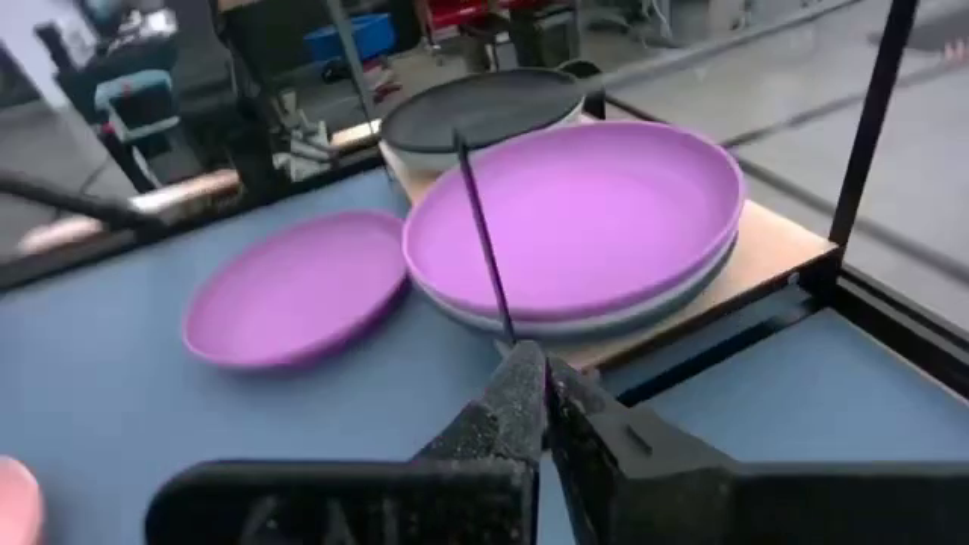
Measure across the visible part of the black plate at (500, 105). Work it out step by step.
Actual size ≈ 19.1 cm
Edge pixels: (384, 139), (576, 81)
Apparent size = sqrt((576 - 384)^2 + (139 - 81)^2) = 201 px
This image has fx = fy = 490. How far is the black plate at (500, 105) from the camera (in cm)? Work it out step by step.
Distance = focal length * actual size / apparent size = 490 * 19.1 / 201 = 46.6 cm
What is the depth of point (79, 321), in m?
0.465
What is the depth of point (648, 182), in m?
0.318
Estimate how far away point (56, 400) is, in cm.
37.7
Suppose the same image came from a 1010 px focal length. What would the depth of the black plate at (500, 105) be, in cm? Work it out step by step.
Distance = focal length * actual size / apparent size = 1010 * 19.1 / 201 = 96.0 cm
